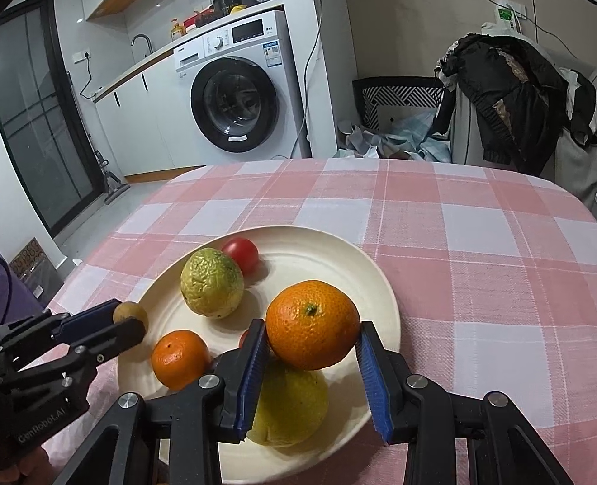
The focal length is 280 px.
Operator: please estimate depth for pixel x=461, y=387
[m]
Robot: ~0.125 metres
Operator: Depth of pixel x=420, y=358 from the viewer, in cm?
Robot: ~14.7 centimetres
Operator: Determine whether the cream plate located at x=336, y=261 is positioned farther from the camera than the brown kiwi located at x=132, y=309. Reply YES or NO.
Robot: YES
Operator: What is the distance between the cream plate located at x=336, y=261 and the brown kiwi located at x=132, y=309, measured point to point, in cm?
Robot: ~15.1 centimetres
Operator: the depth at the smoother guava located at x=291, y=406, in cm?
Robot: ~10.0 centimetres
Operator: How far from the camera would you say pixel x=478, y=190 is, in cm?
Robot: ~27.2 centimetres
